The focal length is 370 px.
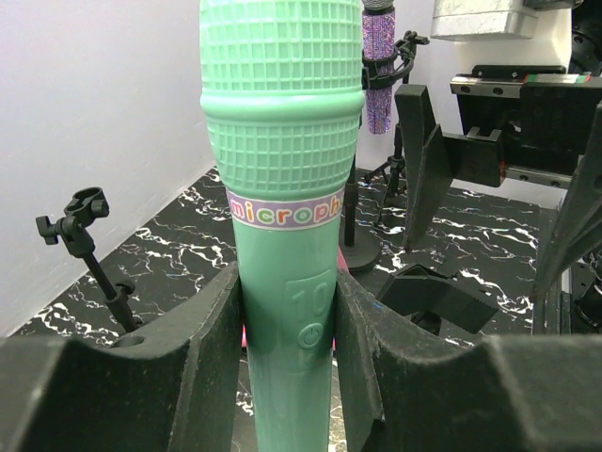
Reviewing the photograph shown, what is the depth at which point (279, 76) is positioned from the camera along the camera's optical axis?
83mm

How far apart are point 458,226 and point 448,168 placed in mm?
434

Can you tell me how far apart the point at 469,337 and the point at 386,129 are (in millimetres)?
332

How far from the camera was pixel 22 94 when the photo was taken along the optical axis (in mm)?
512

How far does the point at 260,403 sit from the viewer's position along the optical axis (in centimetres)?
14.1

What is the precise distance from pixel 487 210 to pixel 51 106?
0.77 metres

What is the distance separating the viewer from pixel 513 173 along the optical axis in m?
0.27

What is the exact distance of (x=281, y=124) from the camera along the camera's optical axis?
0.285 feet

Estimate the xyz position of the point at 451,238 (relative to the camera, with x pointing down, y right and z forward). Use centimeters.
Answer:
(1.7, 28.3, 65.7)

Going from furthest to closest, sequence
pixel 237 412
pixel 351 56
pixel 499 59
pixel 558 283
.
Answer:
1. pixel 558 283
2. pixel 237 412
3. pixel 499 59
4. pixel 351 56

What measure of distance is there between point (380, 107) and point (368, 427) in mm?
530

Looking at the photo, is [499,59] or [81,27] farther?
[81,27]

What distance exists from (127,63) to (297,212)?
67.9cm

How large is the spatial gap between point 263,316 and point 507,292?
0.56 meters

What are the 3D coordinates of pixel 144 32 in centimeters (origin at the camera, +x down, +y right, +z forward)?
(-35.3, -26.9, 65.5)

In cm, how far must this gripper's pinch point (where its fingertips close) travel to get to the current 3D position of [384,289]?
10.0

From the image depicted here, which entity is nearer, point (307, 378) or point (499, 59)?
point (307, 378)

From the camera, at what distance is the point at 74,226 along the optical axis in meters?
0.33

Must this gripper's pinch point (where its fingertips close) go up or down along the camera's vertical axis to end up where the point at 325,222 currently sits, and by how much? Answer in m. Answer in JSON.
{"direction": "up", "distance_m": 0.020}

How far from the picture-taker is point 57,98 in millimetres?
556

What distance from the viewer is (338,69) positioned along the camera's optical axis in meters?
0.09

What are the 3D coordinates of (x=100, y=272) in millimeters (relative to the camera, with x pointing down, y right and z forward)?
(44, -197, 373)

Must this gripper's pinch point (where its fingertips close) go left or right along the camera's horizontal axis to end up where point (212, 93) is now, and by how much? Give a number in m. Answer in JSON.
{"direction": "left", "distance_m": 0.019}

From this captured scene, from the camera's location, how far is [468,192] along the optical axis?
29.59 inches

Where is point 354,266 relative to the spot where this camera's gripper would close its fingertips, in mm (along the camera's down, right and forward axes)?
(42, 100, 456)

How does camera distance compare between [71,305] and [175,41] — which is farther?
[175,41]

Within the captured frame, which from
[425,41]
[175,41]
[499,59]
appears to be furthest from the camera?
[175,41]
